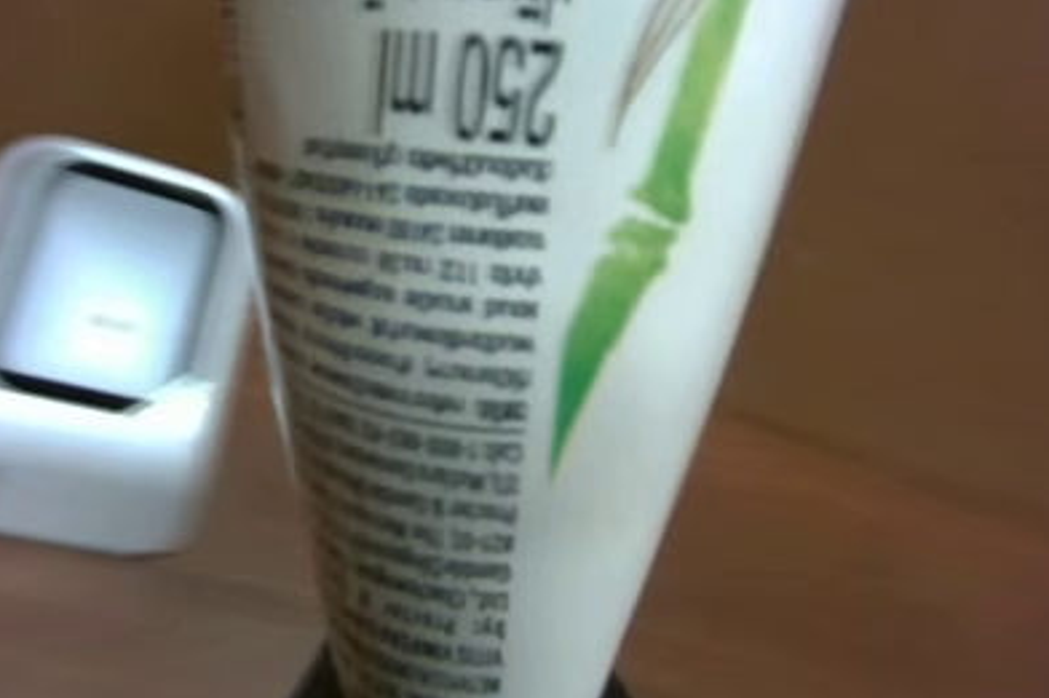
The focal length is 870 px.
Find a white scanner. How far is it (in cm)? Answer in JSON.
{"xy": [57, 431], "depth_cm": 27.9}
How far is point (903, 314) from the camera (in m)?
0.434
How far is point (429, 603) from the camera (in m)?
0.062
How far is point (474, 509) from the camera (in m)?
0.060
